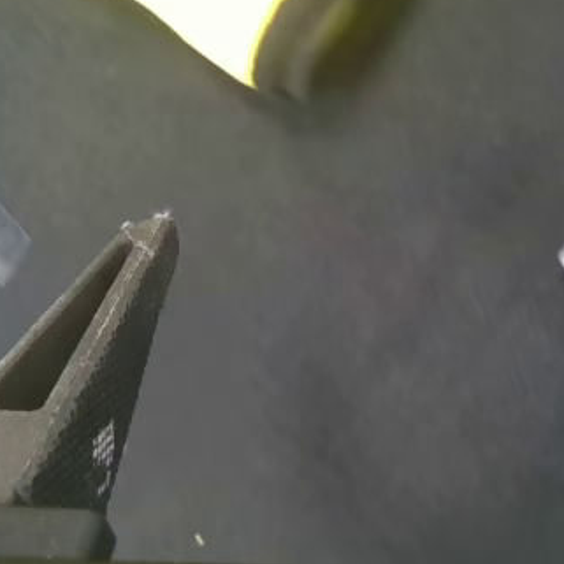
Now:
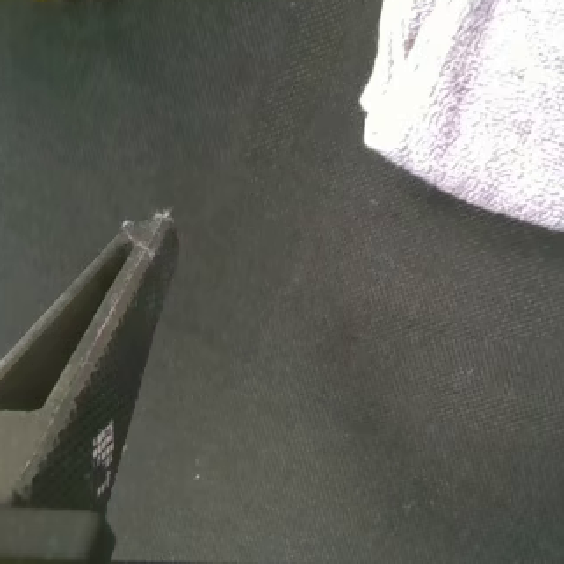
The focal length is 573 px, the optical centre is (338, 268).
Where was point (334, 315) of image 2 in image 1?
[480, 468]
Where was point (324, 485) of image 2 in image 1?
out of view
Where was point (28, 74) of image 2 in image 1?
[189, 157]
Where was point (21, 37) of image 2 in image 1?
[188, 118]
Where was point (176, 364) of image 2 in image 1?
[295, 489]
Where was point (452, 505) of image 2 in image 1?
out of view
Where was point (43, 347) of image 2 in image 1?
on the gripper
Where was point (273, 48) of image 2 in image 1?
[463, 179]
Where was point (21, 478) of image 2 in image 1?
on the gripper
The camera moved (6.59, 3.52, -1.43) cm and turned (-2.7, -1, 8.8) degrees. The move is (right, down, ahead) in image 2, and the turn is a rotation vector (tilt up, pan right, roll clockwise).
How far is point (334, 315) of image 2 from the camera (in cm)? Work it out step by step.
In image 1: (480, 468)
Lens distortion: small
Without the rotation = (480, 468) rotated by (2.7, 1, -8.8) degrees = (515, 415)
Disparity in x = 515 - 334 = 181 px
Pixels from centre = 515 - 338 = 177 px
Depth = (focal length · move right - pixels from centre · move ahead) / disparity = (573 · 6.59 - 177 · (-1.43)) / 181 = (3776.07 - (-253.11)) / 181 = 4029.18 / 181 = 22.3 cm
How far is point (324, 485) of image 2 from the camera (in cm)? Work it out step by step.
In image 1: out of view, so can't triangulate
Depth ≈ 22.9 cm
